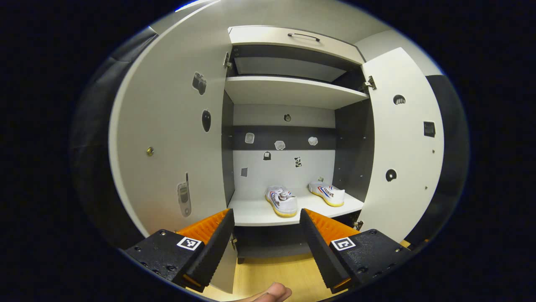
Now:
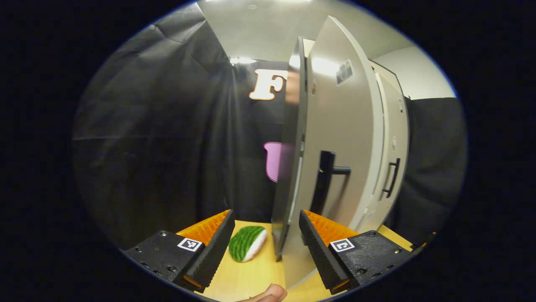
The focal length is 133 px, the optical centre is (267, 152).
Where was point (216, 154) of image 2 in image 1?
hidden
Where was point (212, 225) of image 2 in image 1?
on the gripper
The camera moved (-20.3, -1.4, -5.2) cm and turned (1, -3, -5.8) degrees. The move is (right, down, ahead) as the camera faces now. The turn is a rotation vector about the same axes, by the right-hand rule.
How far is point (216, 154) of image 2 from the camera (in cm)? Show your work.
Same point in image 1: hidden, so can't triangulate
Depth by eye ≈ 81.3 cm
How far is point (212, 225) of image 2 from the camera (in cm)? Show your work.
Same point in image 1: it moves with the camera, so can't triangulate
Depth by eye ≈ 9.6 cm
